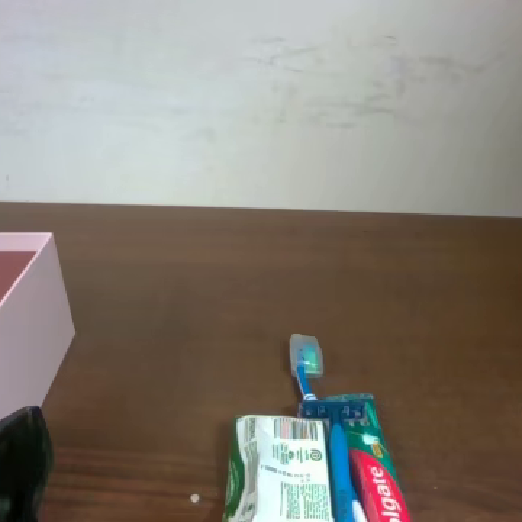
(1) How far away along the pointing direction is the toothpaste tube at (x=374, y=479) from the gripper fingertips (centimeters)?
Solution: 11.2 cm.
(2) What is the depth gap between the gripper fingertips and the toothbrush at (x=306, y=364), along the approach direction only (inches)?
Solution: 8.3 in.
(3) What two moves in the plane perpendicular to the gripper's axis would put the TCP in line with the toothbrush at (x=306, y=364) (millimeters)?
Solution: Right by 21 mm, down by 142 mm.
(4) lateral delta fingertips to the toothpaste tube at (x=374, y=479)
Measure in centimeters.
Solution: Right by 5.4 cm.
